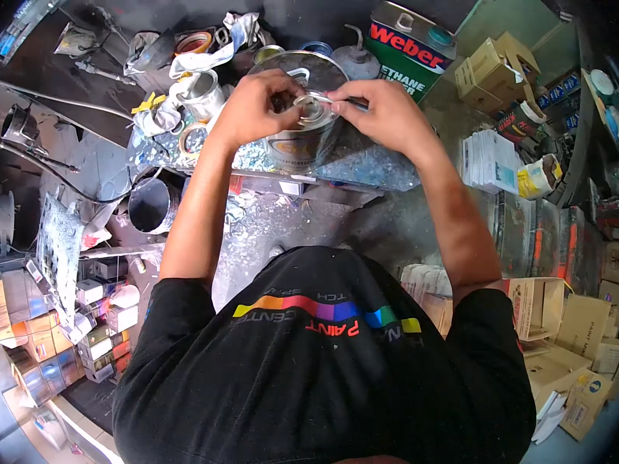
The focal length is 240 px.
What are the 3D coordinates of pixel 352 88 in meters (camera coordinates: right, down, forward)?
(0.052, -0.168, 0.240)

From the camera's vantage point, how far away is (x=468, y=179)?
4.425ft

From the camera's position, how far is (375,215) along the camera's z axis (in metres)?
1.44

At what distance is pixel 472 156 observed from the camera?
1.32m

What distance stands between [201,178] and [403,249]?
4.501 ft

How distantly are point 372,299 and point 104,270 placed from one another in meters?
1.65

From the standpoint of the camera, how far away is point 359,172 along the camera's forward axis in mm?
514

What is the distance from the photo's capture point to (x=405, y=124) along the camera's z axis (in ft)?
0.72

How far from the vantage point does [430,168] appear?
233 millimetres

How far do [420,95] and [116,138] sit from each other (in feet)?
3.01

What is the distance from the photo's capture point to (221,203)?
0.33 m

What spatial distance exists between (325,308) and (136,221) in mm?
1204

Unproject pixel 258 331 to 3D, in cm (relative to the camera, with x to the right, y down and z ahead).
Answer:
(-5.0, 9.8, 21.6)

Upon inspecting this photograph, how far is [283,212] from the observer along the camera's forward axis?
141.2cm

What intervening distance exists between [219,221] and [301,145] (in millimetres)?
189

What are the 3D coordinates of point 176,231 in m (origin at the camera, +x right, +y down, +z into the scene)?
(-0.189, -0.002, 0.301)

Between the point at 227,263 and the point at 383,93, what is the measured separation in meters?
1.37

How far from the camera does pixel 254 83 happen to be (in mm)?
244
